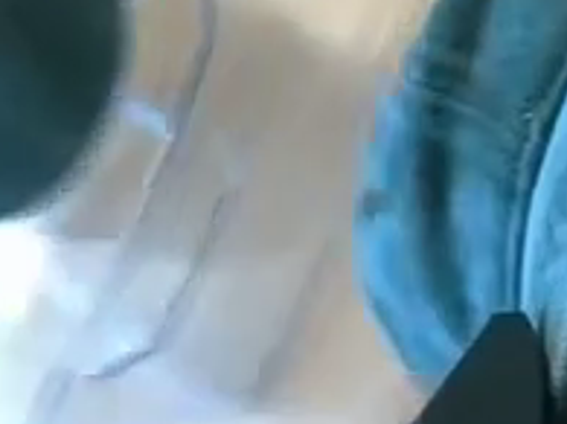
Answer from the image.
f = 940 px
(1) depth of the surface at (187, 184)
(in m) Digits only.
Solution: 0.407
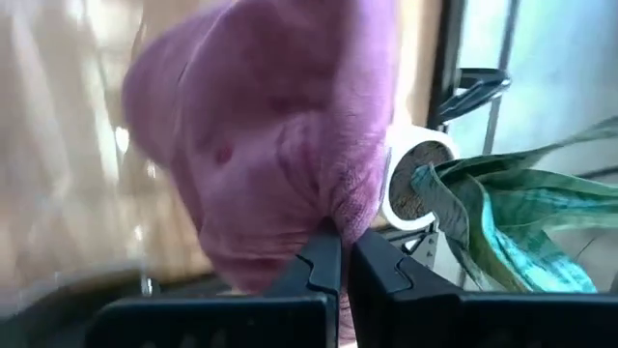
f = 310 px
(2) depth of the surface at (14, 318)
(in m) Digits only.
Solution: 0.245
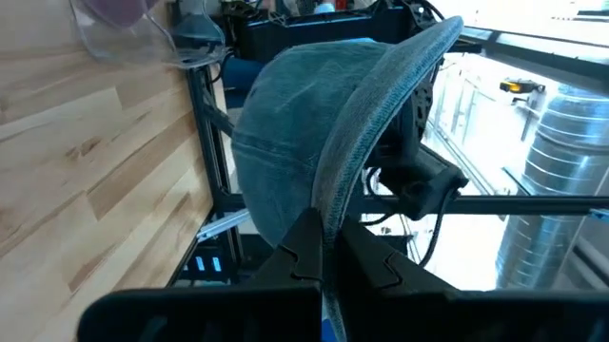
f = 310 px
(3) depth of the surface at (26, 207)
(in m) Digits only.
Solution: 0.276
